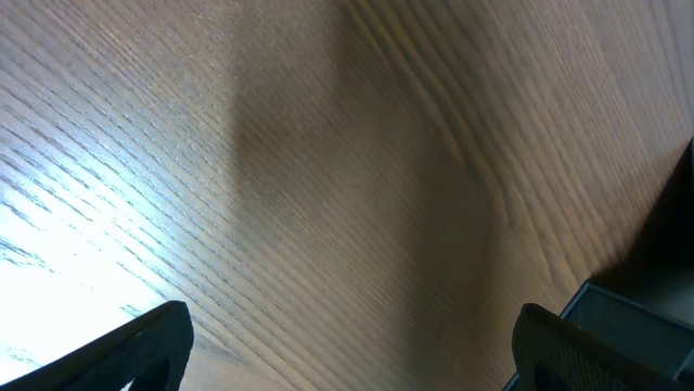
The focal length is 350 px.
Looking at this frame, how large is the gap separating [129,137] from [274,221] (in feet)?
0.27

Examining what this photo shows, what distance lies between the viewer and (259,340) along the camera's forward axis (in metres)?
0.21

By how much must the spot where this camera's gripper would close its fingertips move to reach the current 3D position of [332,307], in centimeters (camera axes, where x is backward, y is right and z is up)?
(-12.7, -1.0, -3.7)

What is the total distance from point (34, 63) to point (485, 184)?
0.832 feet

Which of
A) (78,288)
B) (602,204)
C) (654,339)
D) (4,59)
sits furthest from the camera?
(602,204)

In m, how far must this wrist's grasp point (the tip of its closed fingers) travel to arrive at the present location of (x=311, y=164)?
0.12

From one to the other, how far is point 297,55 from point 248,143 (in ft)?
0.17

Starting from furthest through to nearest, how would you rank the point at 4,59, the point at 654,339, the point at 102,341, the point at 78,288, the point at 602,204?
the point at 602,204, the point at 654,339, the point at 78,288, the point at 4,59, the point at 102,341

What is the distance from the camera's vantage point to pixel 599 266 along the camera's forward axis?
306 millimetres

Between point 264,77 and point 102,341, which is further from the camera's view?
point 264,77

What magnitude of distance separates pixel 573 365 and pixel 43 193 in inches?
8.20

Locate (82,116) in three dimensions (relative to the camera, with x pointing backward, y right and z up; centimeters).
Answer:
(-15.9, -12.2, 3.6)

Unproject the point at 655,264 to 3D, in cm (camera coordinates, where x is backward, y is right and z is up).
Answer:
(-33.5, 29.4, -6.6)

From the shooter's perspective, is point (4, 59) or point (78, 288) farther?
point (78, 288)

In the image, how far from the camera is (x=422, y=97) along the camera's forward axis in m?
0.22

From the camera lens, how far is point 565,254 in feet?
0.94

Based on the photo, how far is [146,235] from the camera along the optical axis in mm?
178

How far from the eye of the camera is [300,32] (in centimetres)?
18.4

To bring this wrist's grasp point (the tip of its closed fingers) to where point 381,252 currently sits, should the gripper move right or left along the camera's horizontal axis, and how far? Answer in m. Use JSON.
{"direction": "right", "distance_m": 0.021}

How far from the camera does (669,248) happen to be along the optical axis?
338 mm

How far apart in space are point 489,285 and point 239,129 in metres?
0.21

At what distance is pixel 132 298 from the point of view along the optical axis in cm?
18.1

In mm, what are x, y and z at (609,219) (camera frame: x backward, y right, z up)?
(-299, 223, -20)

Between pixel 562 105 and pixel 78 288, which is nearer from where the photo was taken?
pixel 78 288

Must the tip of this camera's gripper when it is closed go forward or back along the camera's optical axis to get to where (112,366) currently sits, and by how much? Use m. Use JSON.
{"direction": "back", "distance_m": 0.030}

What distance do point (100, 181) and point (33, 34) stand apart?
0.07 m

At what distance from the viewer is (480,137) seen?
0.24m
